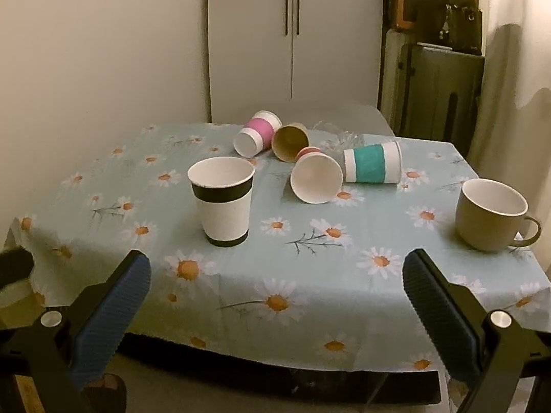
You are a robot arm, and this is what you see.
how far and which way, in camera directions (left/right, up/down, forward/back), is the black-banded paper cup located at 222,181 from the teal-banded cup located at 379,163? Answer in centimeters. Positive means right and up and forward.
-22.1, -2.2, -13.7

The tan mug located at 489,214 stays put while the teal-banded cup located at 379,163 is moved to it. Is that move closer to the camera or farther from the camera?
closer

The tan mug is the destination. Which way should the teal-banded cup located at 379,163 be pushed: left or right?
right

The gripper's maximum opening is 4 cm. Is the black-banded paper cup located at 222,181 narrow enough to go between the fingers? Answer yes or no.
No

